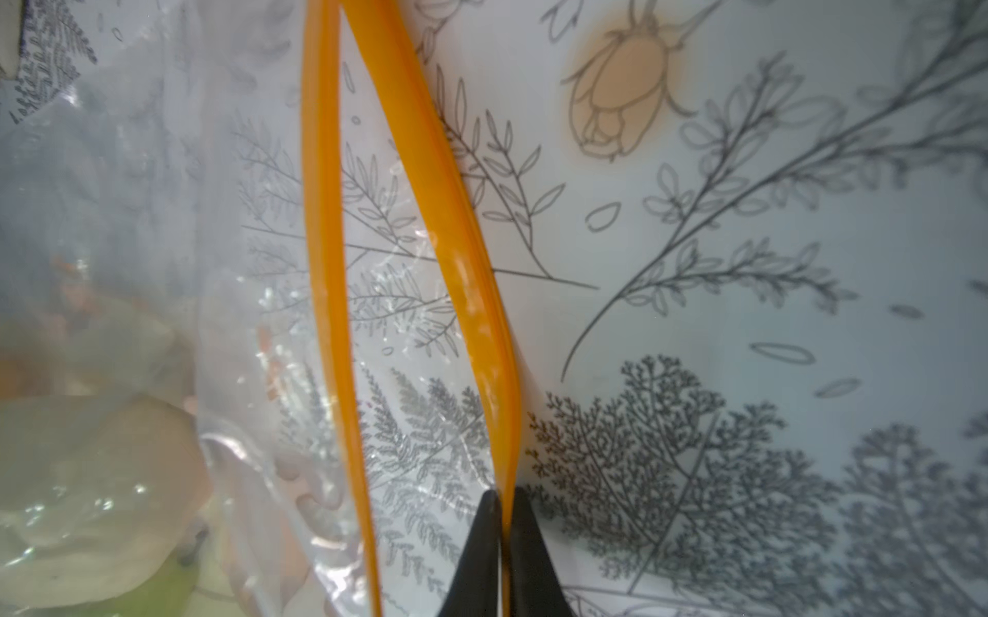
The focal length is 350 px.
1. How far left or right should I steer the arm to line up with the orange zip strip located at (320, 52), in meters? A rough figure will do. Count right as positive.
-0.05
2. What is the projected distance from the fingertips to the orange zip strip located at (320, 52) along the approach direction, in meters? A rough figure will do.
0.05
3. How far vertically does the orange zip strip located at (320, 52) sit from the gripper's forward line, in the gripper's own frame, in meters? A rough figure will do. Count up as positive.
+0.10
